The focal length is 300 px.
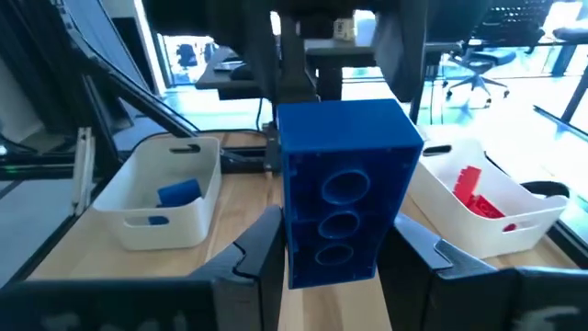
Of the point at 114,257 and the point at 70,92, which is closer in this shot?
the point at 114,257

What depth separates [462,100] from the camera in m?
3.265

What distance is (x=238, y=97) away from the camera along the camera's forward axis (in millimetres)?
892

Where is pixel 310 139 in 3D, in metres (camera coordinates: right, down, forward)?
(0.002, -0.006, 0.065)

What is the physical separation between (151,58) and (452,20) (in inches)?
144.83

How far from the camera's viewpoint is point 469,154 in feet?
1.704

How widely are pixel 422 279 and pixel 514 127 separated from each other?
3301 millimetres

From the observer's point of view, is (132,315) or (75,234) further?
(75,234)

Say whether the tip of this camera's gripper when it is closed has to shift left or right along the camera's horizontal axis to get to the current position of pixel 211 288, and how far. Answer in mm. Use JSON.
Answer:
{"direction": "left", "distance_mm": 22}

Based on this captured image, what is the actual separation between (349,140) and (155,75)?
3773mm

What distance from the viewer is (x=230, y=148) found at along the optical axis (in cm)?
63.1

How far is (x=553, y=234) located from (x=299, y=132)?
0.521m

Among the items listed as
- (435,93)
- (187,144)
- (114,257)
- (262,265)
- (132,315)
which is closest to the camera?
(132,315)

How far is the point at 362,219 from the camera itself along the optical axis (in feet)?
0.273

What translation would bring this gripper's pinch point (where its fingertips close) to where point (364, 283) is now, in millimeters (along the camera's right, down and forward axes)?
(69, 128, 261)

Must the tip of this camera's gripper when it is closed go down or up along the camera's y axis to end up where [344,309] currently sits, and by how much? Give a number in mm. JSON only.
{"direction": "down", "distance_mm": 147}

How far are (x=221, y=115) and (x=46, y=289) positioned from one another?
9.625ft

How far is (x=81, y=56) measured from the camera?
0.451 meters

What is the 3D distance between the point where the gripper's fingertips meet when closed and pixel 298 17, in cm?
11.2

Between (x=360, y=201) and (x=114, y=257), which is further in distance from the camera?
(x=114, y=257)

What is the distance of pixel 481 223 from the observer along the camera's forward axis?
357mm

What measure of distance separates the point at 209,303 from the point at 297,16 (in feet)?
0.517

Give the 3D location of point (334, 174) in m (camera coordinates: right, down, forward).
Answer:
(0.008, 0.002, 0.069)

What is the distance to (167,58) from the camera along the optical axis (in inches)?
135.06

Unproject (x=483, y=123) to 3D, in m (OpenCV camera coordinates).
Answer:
(1.726, -0.404, 2.778)

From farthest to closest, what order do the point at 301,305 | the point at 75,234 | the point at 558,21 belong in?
the point at 558,21 > the point at 75,234 > the point at 301,305

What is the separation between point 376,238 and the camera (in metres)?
0.089
